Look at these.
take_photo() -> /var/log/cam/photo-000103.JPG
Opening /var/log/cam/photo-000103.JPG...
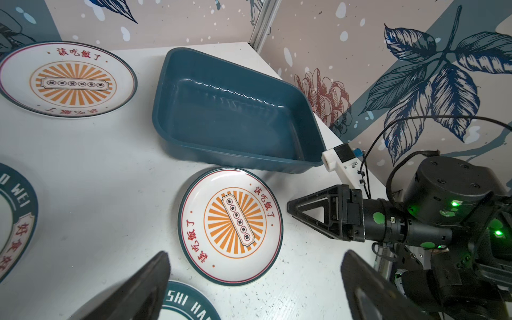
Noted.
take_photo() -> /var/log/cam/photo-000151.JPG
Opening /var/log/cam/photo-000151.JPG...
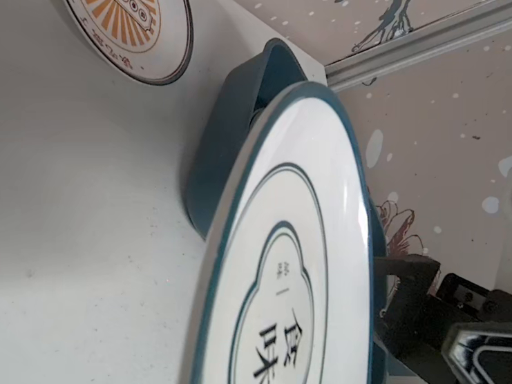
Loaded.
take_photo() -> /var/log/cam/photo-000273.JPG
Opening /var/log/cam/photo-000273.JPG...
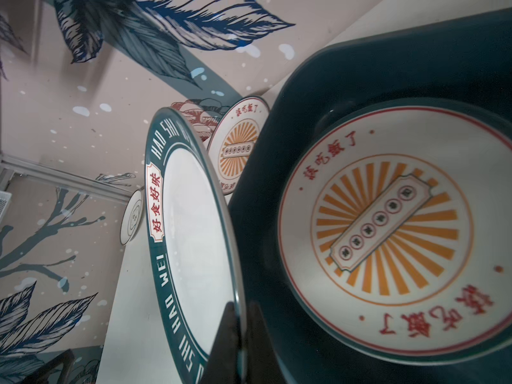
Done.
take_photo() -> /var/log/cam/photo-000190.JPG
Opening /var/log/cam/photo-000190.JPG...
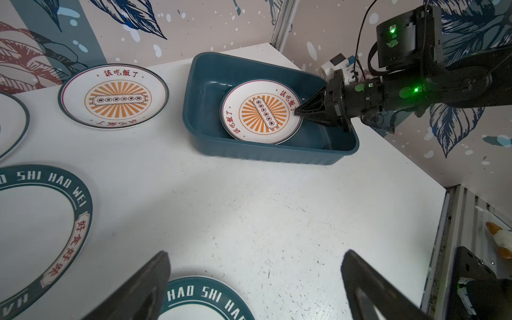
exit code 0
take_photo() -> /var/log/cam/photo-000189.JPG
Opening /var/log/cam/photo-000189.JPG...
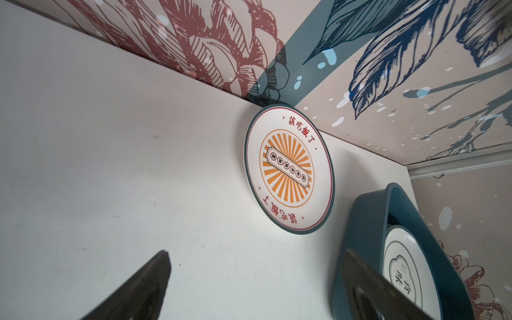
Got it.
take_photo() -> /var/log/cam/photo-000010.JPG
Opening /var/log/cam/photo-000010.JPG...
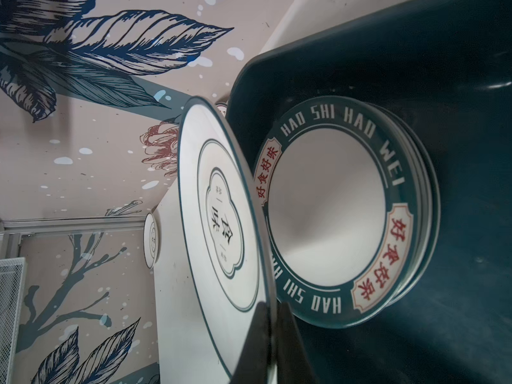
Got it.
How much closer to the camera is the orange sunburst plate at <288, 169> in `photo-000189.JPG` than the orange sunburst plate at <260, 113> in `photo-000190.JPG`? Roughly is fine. 14 cm.
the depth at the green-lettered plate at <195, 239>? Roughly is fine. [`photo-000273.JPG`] Around 16 cm.
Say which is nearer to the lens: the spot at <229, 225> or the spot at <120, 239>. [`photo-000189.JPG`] The spot at <120, 239>.
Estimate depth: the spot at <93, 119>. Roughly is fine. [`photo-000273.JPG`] Around 48 cm.
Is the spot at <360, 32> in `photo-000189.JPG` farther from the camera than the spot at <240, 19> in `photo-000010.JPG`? No.
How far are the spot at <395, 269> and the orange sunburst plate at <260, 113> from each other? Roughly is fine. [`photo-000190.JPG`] Around 38 cm.
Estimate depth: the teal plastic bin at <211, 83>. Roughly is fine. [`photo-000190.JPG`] Around 45 cm.
